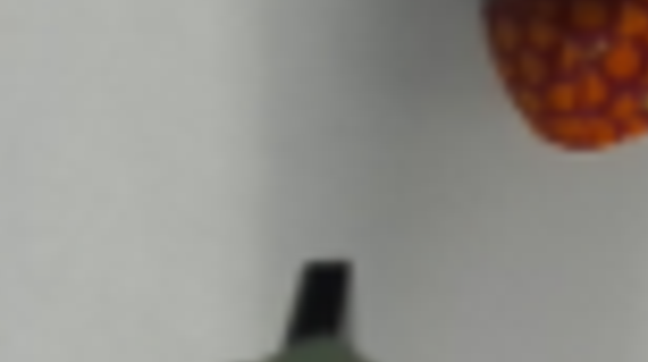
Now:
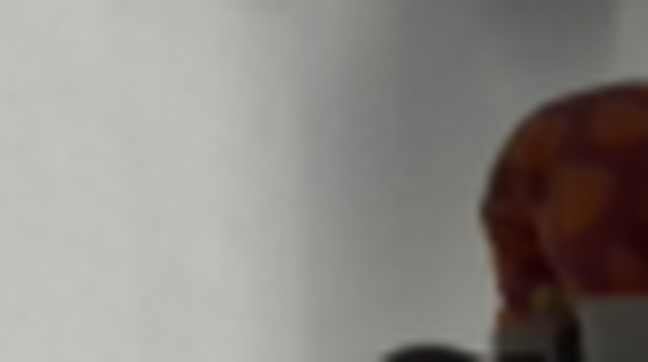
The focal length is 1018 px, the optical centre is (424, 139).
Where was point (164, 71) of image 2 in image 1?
[232, 14]
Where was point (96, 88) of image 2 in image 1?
[173, 25]
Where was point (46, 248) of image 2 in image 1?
[120, 159]
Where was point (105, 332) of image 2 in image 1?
[165, 234]
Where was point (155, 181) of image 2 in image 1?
[218, 107]
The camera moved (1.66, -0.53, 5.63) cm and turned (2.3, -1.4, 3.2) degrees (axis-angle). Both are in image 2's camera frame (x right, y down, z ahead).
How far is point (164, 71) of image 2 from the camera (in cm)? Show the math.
Same point in image 1: (232, 14)
Lens distortion: small
Corrected for the turn = (232, 14) rotated by (-2.3, 1.4, -3.2) degrees = (253, 66)
Disparity in x = 253 − 164 = 89 px
Pixels from centre = 253 − 424 = -171 px
Depth = (focal length × move right − pixels from centre × move ahead) ÷ disparity = (1018 × 1.66 − (-171) × 5.63) ÷ 89 = (1689.88 − (-962.73)) ÷ 89 = 2652.61 ÷ 89 = 29.8 cm
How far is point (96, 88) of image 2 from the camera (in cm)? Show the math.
Same point in image 1: (173, 25)
Lens distortion: small
Corrected for the turn = (173, 25) rotated by (-2.3, 1.4, -3.2) degrees = (195, 80)
Disparity in x = 195 − 96 = 99 px
Pixels from centre = 195 − 424 = -229 px
Depth = (focal length × move right − pixels from centre × move ahead) ÷ disparity = (1018 × 1.66 − (-229) × 5.63) ÷ 99 = (1689.88 − (-1289.27)) ÷ 99 = 2979.15 ÷ 99 = 30.1 cm
